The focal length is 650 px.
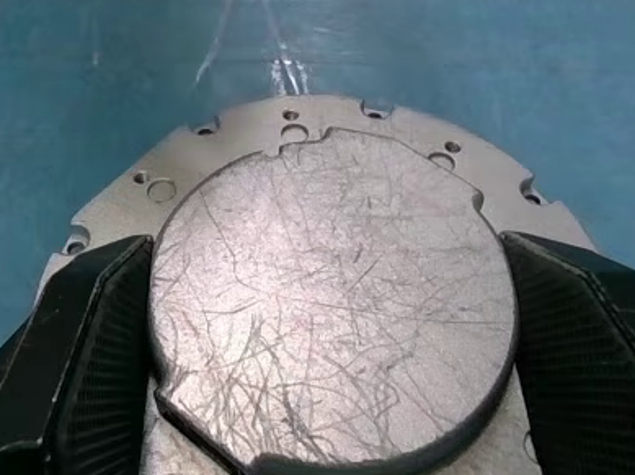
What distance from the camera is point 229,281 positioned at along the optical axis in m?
0.091

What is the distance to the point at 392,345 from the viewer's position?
8.7 cm

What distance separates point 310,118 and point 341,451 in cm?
6.2

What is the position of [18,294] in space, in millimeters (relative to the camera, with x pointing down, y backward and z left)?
(13, -139, 67)

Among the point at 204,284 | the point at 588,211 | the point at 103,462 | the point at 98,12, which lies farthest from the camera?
the point at 98,12

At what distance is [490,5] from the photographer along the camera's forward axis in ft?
0.677

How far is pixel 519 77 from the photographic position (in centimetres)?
18.7

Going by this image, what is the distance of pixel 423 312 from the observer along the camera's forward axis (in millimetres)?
90

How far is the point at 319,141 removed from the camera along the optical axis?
0.108 m

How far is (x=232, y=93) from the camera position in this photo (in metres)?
0.178

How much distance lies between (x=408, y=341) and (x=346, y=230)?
0.019 m

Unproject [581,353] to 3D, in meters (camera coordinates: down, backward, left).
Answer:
(0.014, -0.081, -0.031)

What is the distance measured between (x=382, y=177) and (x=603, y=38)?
0.132m

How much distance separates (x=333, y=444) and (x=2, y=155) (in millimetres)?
127

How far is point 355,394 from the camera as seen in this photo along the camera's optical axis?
8.2cm

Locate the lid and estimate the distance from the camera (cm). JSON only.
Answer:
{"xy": [335, 301], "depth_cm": 9.0}

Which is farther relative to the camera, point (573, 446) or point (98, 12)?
point (98, 12)

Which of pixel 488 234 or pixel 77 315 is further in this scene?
pixel 488 234
